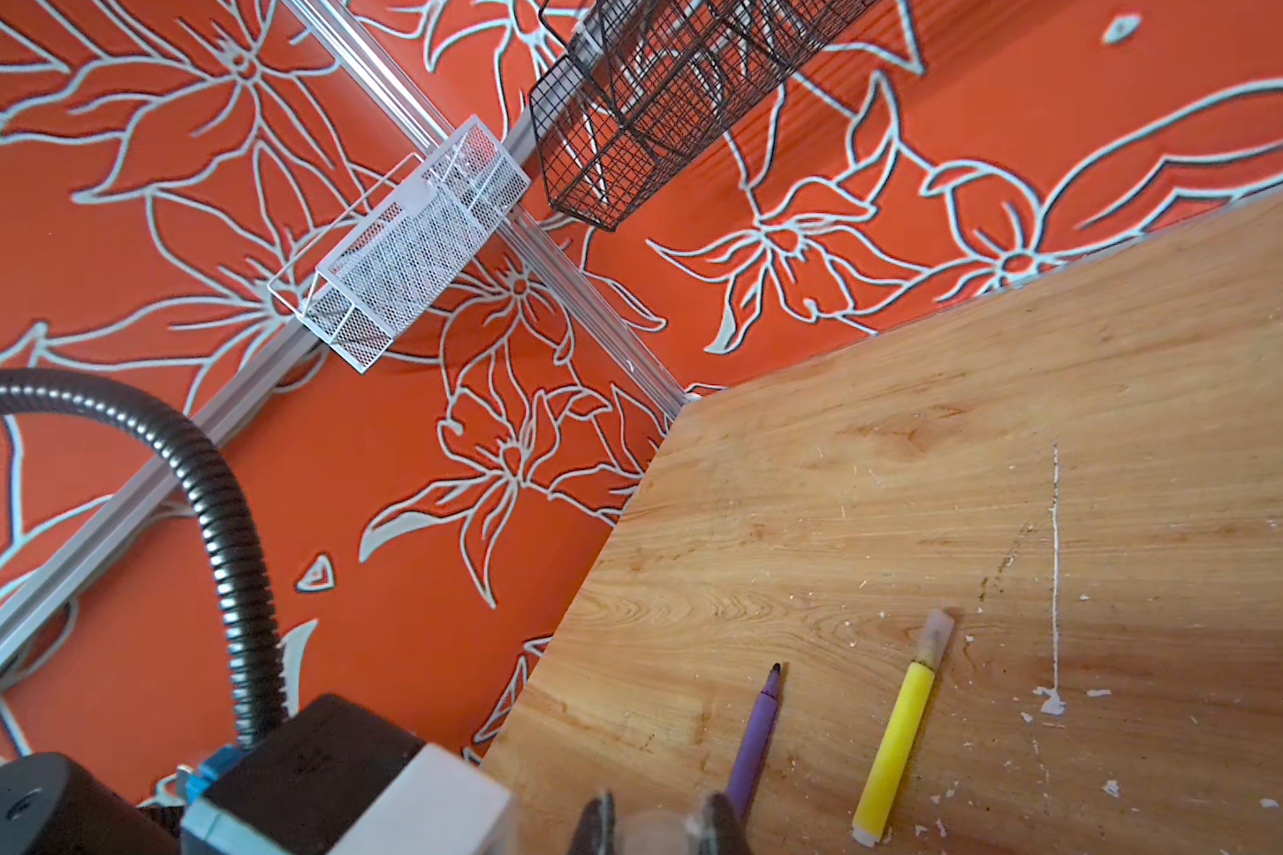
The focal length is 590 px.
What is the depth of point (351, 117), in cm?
71.9
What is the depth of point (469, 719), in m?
0.725
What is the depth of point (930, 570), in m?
0.408
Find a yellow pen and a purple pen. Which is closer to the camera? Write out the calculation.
Yellow pen: at (895, 754), depth ≈ 33.2 cm
Purple pen: at (751, 750), depth ≈ 40.6 cm
Compare the depths: 33.2 < 40.6
Answer: yellow pen
